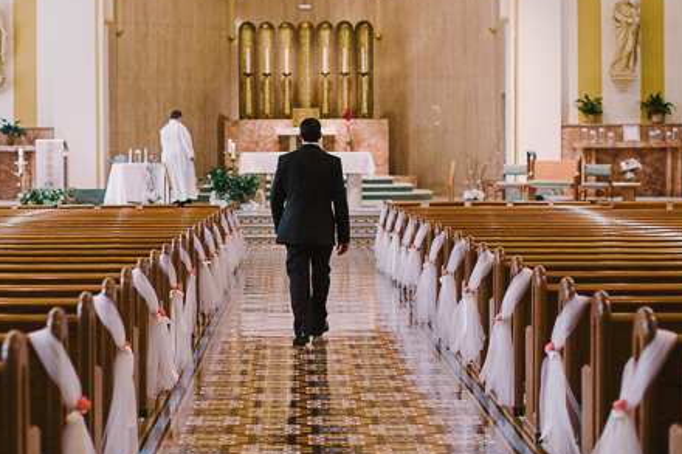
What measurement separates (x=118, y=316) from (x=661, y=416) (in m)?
1.93

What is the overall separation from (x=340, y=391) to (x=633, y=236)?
264 centimetres

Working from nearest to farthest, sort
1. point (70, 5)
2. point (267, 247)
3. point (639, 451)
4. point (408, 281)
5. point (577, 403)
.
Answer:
1. point (639, 451)
2. point (577, 403)
3. point (408, 281)
4. point (267, 247)
5. point (70, 5)

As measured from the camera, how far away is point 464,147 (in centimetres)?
1922

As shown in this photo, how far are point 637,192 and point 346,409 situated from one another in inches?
511

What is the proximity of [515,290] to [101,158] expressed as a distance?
40.9 feet

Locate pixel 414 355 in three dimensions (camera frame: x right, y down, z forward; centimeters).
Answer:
(46, 81, 657)

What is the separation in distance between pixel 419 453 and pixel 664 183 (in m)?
13.7

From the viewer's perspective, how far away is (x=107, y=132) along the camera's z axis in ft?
54.4

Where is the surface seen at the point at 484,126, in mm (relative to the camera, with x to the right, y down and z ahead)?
(2580, -1831, 18691)

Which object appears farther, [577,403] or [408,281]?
[408,281]

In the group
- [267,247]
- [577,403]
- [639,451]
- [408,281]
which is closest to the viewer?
[639,451]

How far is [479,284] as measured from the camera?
230 inches

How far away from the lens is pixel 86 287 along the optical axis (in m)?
4.18

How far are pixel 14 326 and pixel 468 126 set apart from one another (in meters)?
16.3

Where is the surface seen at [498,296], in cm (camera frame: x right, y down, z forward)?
(80, 35, 535)

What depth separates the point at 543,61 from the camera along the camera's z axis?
16.8 meters

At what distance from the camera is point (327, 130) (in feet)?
63.9

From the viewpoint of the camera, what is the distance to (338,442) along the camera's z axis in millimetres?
4613

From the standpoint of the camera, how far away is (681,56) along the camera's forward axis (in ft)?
56.1

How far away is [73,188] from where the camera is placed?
16.2 m

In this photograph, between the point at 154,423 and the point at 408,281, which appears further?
the point at 408,281

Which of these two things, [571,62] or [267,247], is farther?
[571,62]
